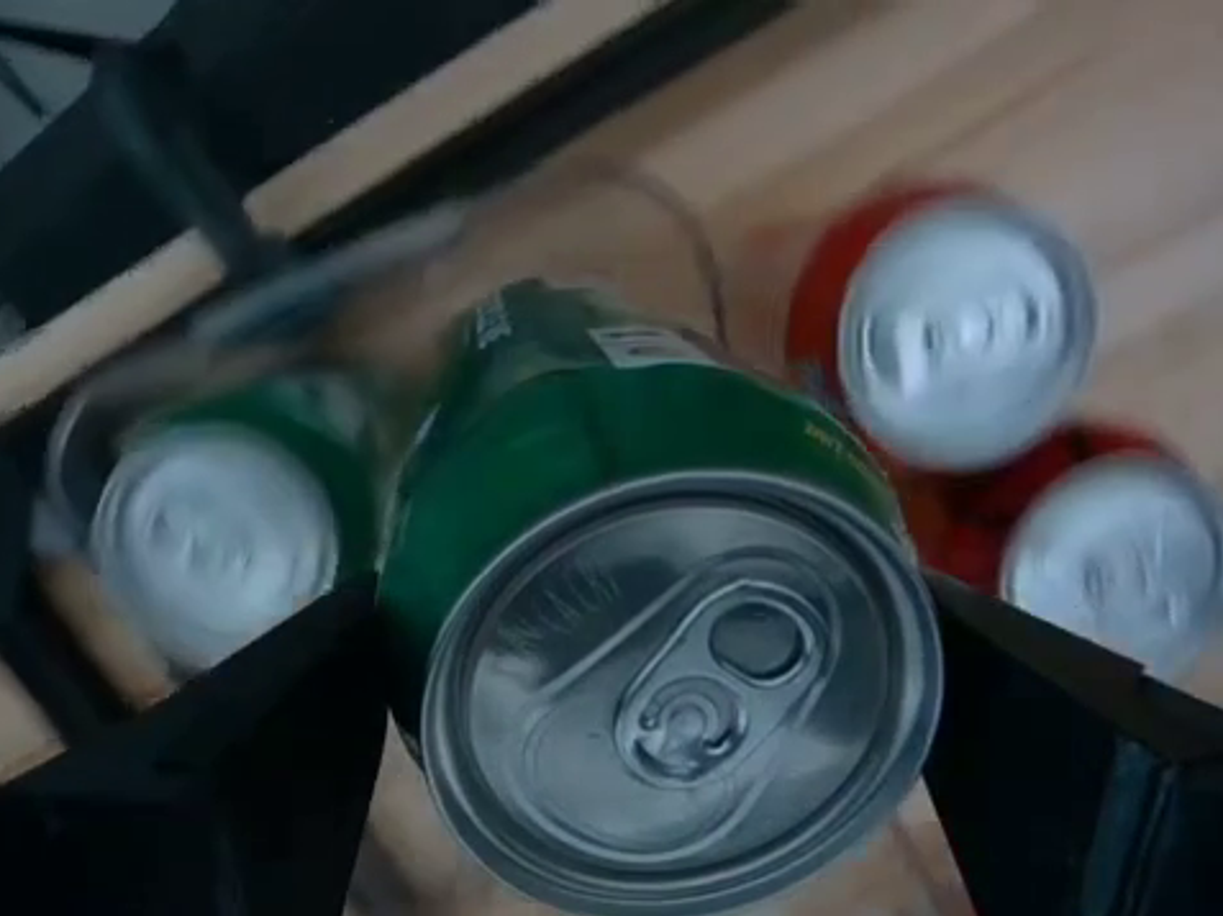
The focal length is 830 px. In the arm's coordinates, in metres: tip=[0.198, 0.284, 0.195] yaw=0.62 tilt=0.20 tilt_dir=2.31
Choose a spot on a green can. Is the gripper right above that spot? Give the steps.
Green can: at (655, 601)
Spot straight below the gripper: (621, 614)
Gap right in the image ~ 0.001 m
Gap up in the image ~ 0.010 m
Image right, in the arm's axes = (cos(yaw), sin(yaw)) = (cos(0.62), sin(0.62)) = (0.814, 0.581)
Image up, in the arm's axes = (-sin(yaw), cos(yaw)) = (-0.581, 0.814)
Move = gap right * image right + gap up * image up = 0.001 * (0.814, 0.581) + 0.010 * (-0.581, 0.814) = (-0.005, 0.009) m
Goal = tip + move = (0.198, 0.284) + (-0.005, 0.009) = (0.193, 0.293) m
Length of the move = sqrt((-0.005)**2 + 0.009**2) = 0.010 m
Lined up (within 0.02 m)? 0.010 < 0.02, so yes
